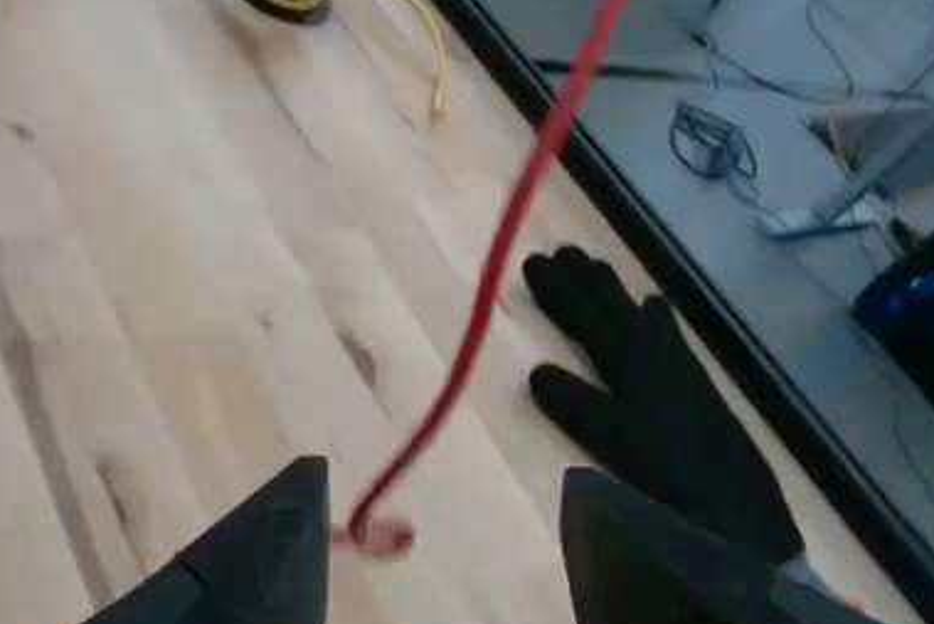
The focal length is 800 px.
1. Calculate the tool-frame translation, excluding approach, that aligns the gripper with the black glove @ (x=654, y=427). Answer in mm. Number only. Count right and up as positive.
[117, -103]
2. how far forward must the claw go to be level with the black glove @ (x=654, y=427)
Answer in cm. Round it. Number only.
24
